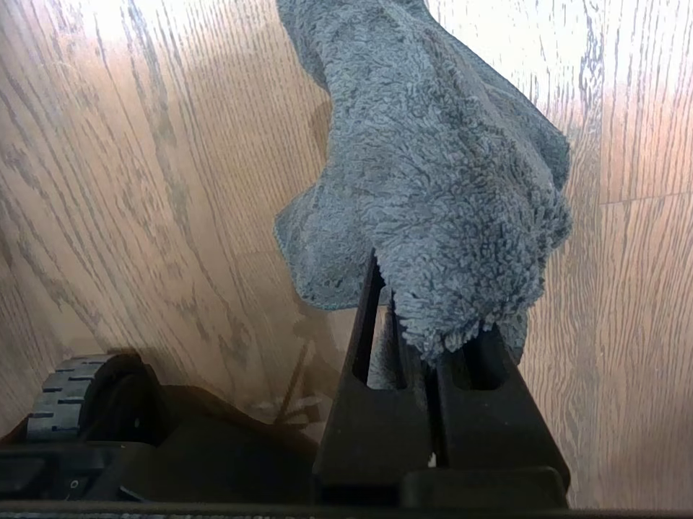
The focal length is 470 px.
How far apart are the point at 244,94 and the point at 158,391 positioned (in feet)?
1.190

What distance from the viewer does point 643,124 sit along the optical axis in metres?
0.398

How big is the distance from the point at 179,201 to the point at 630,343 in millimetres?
505

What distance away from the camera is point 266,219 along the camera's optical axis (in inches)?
18.74

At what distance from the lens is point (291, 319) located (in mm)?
517

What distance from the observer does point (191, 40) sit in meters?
0.419

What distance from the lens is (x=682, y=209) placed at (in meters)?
0.425

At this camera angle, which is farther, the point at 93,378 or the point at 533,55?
the point at 93,378

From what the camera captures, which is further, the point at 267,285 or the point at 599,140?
the point at 267,285

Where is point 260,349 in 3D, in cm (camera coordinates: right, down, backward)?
(-9.7, 10.5, -53.5)

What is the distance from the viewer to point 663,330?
477mm

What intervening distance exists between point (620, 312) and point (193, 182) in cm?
46.4

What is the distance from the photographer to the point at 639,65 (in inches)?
14.93

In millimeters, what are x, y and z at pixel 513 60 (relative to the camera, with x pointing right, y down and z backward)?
(145, -172, -390)

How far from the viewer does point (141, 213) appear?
0.487 m

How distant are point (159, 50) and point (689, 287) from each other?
571 millimetres
